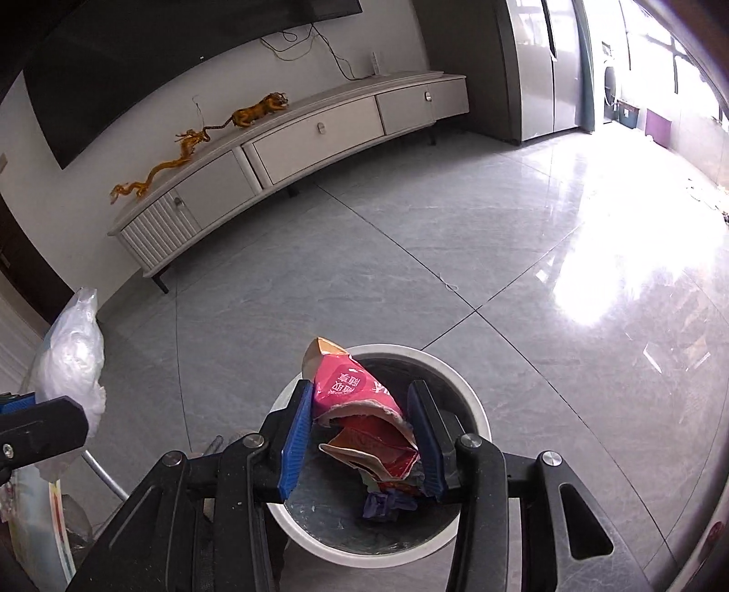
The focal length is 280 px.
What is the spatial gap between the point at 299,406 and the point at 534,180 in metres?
1.25

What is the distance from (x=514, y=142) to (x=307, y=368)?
1599 mm

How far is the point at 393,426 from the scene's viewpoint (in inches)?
4.19

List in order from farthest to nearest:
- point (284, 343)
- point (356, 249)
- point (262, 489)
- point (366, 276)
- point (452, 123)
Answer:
1. point (452, 123)
2. point (356, 249)
3. point (366, 276)
4. point (284, 343)
5. point (262, 489)

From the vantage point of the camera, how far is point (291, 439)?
8.4cm

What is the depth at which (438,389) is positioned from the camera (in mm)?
303

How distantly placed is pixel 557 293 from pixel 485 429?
21.53 inches

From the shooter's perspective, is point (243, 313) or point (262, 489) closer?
point (262, 489)

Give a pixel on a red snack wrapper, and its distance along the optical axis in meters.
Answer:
[360,396], 0.110 meters

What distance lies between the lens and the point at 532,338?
0.55 m

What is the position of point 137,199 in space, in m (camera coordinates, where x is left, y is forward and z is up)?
(0.934, 0.822, 0.495)

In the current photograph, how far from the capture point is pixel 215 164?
83.9cm

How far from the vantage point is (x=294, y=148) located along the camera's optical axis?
0.96 meters

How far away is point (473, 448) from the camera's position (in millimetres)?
73

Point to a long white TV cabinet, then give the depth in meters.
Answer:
(292, 141), 0.938 meters

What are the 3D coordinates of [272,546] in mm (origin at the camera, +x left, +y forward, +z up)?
(137, 313, -358)

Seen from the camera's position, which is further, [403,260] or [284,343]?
[403,260]

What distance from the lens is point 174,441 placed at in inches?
23.69

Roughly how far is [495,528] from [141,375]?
1138 millimetres
